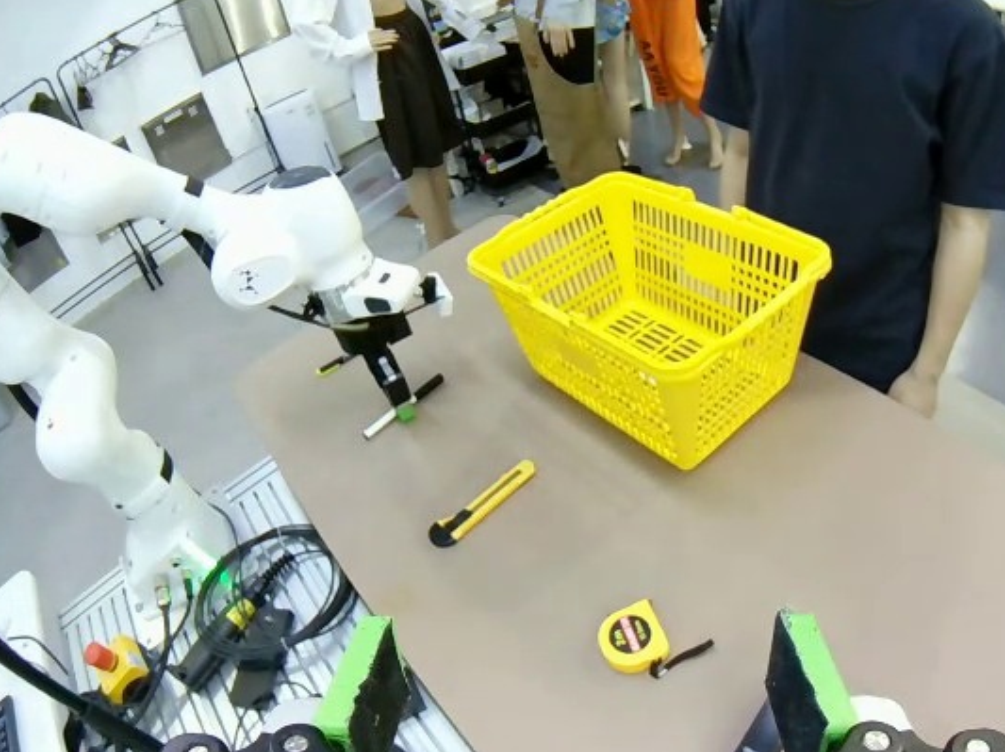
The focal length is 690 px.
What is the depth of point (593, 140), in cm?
221.9
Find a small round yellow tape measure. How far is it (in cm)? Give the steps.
Location: (636, 643)
Endpoints: (603, 655), (660, 626)
Size in pixels = sqrt((660 - 603)^2 + (655 - 626)^2) = 64 px
Physical size ≈ 5.8 cm
Distance from the camera = focal length * physical size / size in pixels = 690 * 5.8 / 64 = 62.5 cm
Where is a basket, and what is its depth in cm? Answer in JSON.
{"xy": [657, 304], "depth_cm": 93.0}
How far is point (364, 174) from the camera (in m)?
3.564
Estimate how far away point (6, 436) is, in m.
2.833
